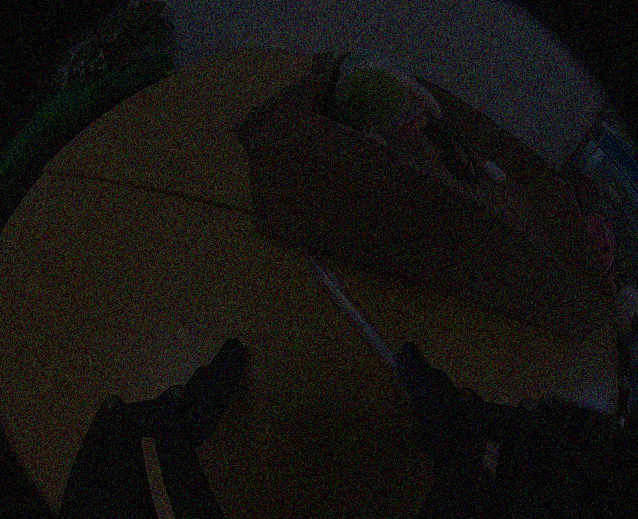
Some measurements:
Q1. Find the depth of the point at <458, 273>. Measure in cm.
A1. 15.0 centimetres

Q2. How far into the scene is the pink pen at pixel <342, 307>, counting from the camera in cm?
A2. 14.9 centimetres

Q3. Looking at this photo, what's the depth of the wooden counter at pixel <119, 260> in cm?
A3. 13.3 centimetres

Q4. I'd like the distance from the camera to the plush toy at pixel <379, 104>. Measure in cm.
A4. 17.9 centimetres

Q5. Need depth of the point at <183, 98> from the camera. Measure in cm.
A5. 26.5 centimetres

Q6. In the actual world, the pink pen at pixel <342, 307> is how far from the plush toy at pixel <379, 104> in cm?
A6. 18.2 centimetres

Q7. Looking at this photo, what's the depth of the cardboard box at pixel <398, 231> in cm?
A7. 13.1 centimetres

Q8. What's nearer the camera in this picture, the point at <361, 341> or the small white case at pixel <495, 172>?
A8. the point at <361, 341>

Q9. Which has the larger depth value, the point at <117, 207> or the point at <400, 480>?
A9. the point at <117, 207>

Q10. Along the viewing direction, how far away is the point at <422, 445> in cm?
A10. 11.4 centimetres

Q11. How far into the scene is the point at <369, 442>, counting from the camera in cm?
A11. 11.3 centimetres

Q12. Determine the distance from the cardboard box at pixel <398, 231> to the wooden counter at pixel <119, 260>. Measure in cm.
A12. 18.9 centimetres

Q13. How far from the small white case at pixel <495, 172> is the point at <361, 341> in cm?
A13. 35.6 centimetres

